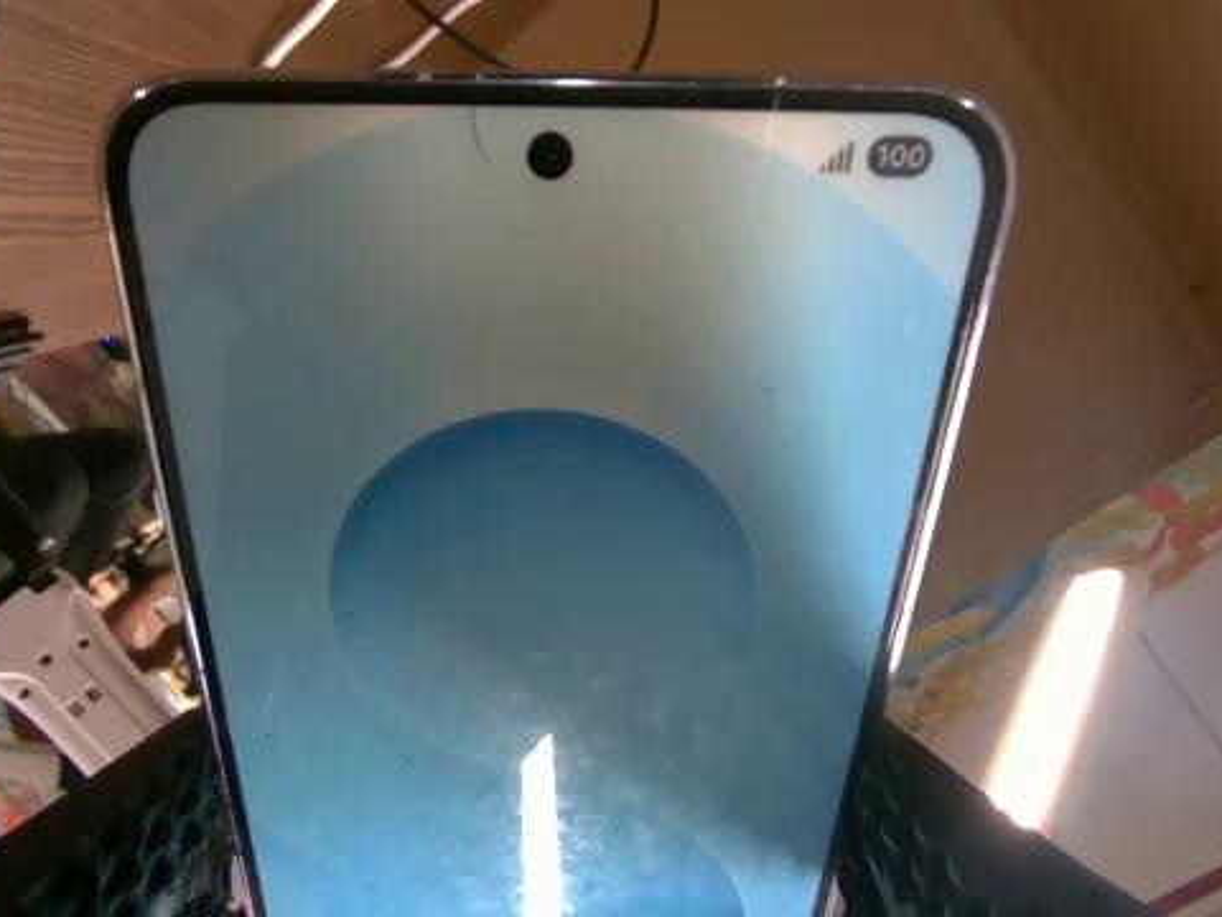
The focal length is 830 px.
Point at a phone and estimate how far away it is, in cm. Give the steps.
Position in the image: (556, 319)
Edges: (164, 496), (938, 496)
Apparent span = 938 − 164 = 774 px
Physical span ≈ 7.3 cm
Depth = focal length × physical span / apparent span = 830 × 7.3 / 774 = 7.8 cm
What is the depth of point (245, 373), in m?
0.07
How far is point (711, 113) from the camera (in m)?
0.07
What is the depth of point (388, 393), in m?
0.07
